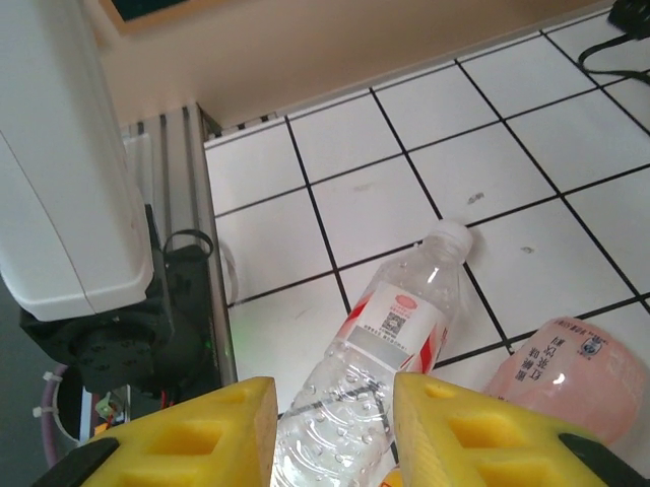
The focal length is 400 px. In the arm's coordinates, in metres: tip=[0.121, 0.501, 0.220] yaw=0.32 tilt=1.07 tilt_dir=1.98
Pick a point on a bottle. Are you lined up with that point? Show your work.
Bottle: pixel (335, 430)
Spot straight below the gripper: (383, 469)
Error right in the image ≈ -0.024 m
Error up in the image ≈ 0.020 m
Image right, in the arm's axes = (cos(yaw), sin(yaw)) = (cos(0.32), sin(0.32)) = (0.949, 0.315)
Image up, in the arm's axes = (-sin(yaw), cos(yaw)) = (-0.315, 0.949)
Move = error right × image right + error up × image up = -0.024 × (0.949, 0.315) + 0.020 × (-0.315, 0.949) = (-0.029, 0.011) m
Goal = tip + move = (0.121, 0.501) + (-0.029, 0.011) = (0.092, 0.512) m
Length of the move = √((-0.029)² + 0.011²) = 0.031 m
Lined up (within 0.02 m)? 0.031 ≥ 0.02, so no
